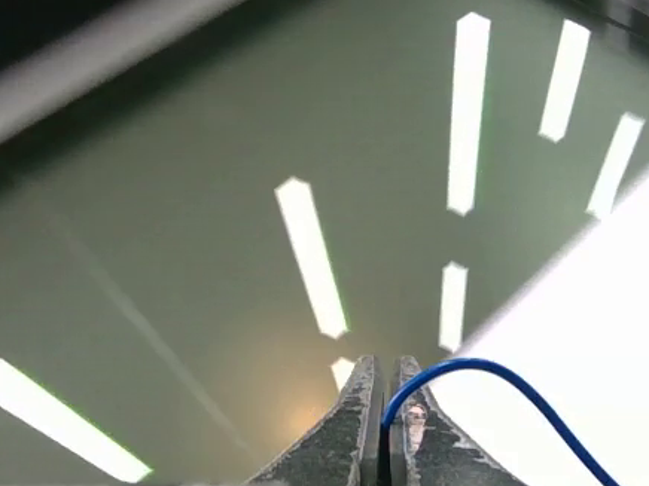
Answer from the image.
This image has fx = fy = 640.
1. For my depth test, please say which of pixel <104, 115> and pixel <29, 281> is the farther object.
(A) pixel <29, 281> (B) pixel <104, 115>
B
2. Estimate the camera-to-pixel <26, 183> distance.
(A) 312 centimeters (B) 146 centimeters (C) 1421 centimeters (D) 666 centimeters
B
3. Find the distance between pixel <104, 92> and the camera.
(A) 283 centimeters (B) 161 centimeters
B
